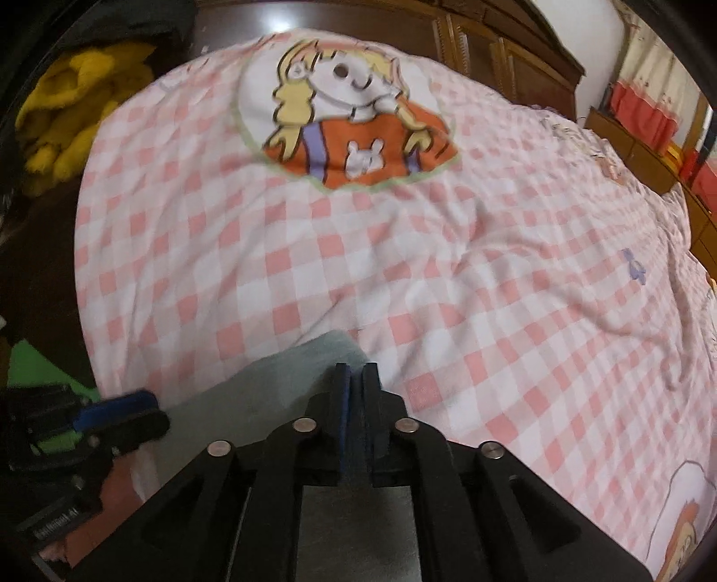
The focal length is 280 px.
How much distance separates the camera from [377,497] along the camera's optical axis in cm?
9.2

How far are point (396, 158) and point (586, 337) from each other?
0.742 feet

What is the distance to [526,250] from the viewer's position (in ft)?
0.664

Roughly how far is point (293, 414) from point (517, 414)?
115mm

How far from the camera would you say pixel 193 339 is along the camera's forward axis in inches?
5.48

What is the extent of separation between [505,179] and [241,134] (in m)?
0.265

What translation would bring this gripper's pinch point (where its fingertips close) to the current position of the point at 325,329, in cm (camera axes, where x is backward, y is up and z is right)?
(-1.1, 2.2, -1.8)

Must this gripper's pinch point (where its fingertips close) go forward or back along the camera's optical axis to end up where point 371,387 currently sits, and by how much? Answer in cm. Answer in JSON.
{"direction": "back", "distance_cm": 3.0}

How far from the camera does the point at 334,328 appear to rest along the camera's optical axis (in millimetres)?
140

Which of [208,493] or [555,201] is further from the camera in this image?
[555,201]

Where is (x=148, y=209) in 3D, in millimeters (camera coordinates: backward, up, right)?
(-173, 77, -177)

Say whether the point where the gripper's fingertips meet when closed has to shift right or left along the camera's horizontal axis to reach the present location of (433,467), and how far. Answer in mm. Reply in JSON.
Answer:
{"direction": "right", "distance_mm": 18}

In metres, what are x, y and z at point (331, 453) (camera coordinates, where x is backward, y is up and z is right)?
(-0.070, -0.043, -0.008)

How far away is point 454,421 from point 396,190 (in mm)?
170

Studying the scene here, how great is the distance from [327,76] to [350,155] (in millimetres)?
105

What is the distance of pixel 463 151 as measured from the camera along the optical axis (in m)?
0.257

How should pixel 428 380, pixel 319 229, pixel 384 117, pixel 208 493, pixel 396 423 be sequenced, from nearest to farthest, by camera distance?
pixel 208 493, pixel 396 423, pixel 428 380, pixel 319 229, pixel 384 117

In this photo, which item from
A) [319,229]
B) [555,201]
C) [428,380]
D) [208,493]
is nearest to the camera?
[208,493]

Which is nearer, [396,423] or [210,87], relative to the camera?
[396,423]

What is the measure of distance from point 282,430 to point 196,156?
22.9 centimetres

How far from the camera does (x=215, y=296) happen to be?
0.150 m

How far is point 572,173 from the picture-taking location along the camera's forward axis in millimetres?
301

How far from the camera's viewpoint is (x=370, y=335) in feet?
0.449

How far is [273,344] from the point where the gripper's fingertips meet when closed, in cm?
4.9

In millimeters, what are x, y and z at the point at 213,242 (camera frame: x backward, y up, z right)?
(-165, 39, -97)

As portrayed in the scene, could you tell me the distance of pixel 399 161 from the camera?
216mm

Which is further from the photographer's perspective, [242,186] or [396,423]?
[242,186]
